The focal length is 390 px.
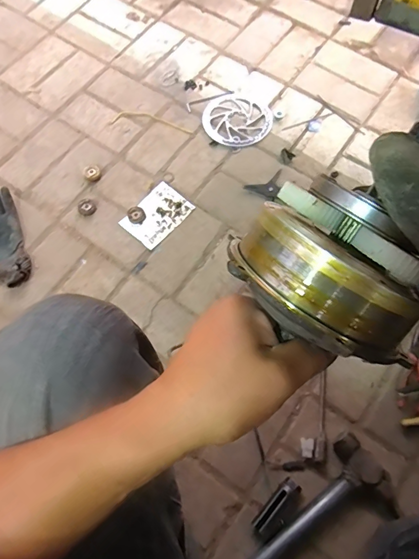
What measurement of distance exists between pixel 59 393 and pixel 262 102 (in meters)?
0.837

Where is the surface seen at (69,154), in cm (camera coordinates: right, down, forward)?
(-30.5, -27.3, 86.1)

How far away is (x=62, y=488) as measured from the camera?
21.1 cm

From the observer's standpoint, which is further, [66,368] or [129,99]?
[129,99]

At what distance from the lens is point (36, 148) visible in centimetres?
86.8

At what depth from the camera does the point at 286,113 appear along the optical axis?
35.05 inches

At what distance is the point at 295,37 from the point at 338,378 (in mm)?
833

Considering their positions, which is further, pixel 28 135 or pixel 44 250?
pixel 28 135

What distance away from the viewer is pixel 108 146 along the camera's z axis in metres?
0.872

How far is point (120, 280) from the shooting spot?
767mm

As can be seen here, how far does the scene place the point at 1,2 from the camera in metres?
1.021

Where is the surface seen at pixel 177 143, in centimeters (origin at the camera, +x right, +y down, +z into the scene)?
(-7.2, -30.4, 88.0)

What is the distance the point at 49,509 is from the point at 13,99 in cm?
97.3

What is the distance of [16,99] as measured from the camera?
925mm

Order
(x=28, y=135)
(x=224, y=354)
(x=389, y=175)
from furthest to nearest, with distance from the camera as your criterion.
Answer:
(x=28, y=135) → (x=224, y=354) → (x=389, y=175)

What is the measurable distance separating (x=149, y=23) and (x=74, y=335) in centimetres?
99.7

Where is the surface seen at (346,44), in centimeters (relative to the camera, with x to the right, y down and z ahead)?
(34.3, -58.8, 98.7)

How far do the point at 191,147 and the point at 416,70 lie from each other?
58.8 centimetres

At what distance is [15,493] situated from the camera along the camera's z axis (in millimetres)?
212

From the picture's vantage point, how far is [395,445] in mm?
642

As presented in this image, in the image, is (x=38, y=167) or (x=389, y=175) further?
(x=38, y=167)

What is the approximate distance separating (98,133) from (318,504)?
2.747 feet

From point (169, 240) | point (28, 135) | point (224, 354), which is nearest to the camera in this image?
point (224, 354)
